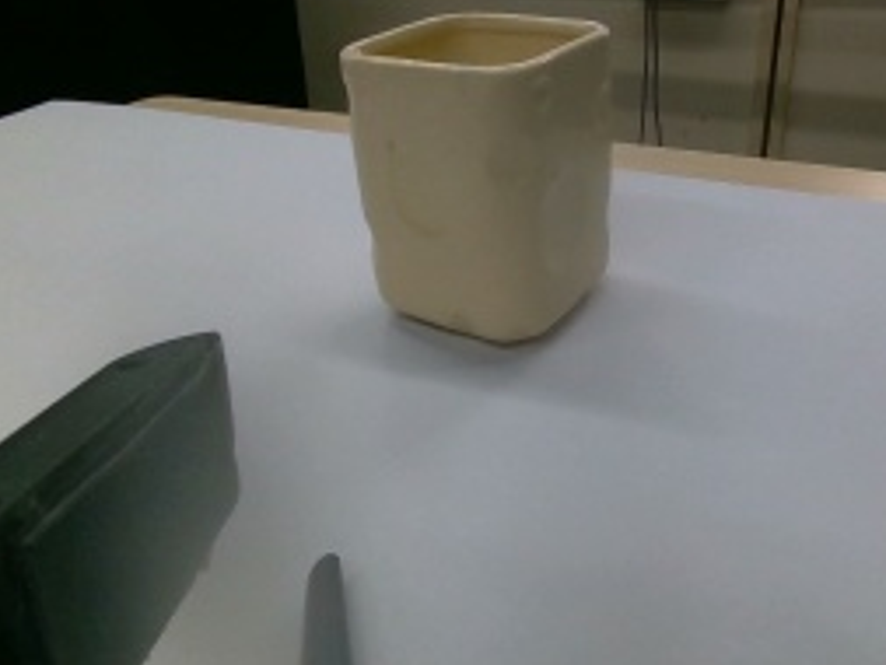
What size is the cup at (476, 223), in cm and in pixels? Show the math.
Physical size ≈ 13.4 cm
Endpoints: (476, 15), (476, 337)
Size in pixels = 337 − 15 = 322 px
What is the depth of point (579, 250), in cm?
30.0
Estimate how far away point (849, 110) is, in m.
1.401
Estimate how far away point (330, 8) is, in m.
1.670
